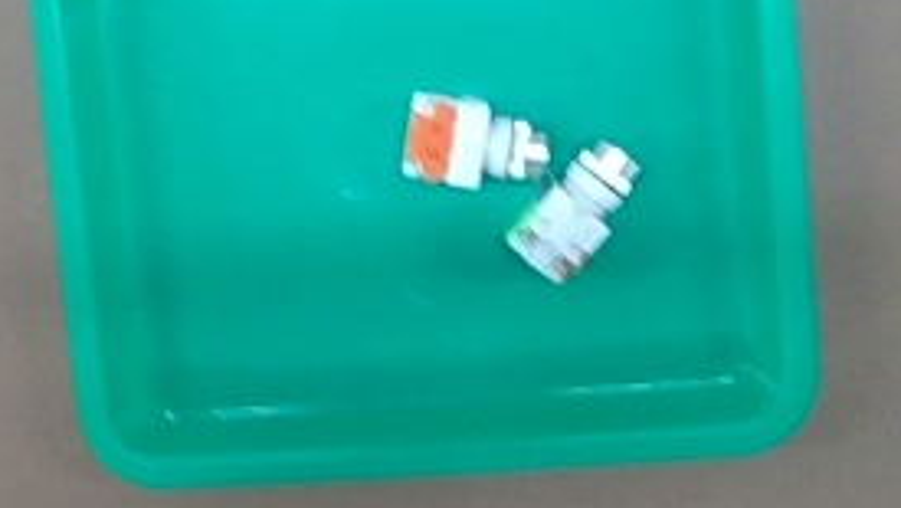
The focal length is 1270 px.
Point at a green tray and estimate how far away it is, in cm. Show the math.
Position in the image: (289, 312)
Edge pixels: (56, 217), (803, 146)
Size in pixels = √((803 - 56)² + (217 - 146)²) = 750 px
Actual size ≈ 33.2 cm
Depth = focal length × actual size / size in pixels = 1270 × 33.2 / 750 = 56.2 cm
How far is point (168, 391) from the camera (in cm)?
61.3
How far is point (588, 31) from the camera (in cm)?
57.7
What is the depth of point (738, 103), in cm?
56.5
